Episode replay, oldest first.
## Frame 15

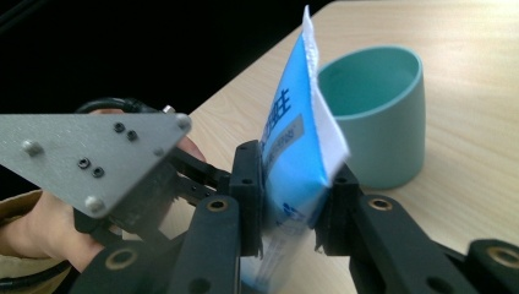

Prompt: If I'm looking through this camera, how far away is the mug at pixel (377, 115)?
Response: 173 mm

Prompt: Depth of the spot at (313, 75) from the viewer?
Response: 74 mm

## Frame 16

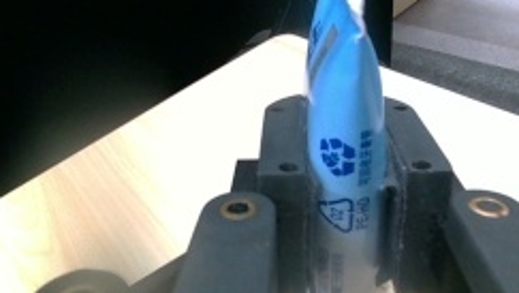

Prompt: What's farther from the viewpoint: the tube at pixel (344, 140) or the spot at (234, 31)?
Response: the spot at (234, 31)

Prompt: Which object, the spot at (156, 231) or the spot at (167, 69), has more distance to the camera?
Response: the spot at (167, 69)

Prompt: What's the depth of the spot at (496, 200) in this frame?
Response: 72 mm

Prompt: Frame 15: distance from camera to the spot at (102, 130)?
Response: 130 mm

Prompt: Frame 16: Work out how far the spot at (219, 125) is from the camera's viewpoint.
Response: 472 mm

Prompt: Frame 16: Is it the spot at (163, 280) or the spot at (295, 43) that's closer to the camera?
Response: the spot at (163, 280)

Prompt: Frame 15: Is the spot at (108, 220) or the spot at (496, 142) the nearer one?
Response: the spot at (108, 220)

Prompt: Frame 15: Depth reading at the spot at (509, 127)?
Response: 222 mm

